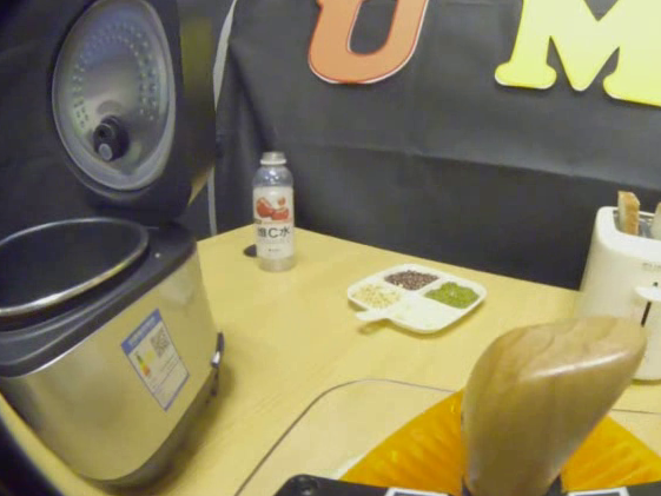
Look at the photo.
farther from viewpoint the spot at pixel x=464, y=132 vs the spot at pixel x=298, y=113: The spot at pixel x=298, y=113.
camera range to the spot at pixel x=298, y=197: 92 cm.
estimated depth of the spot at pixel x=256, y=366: 39 cm.
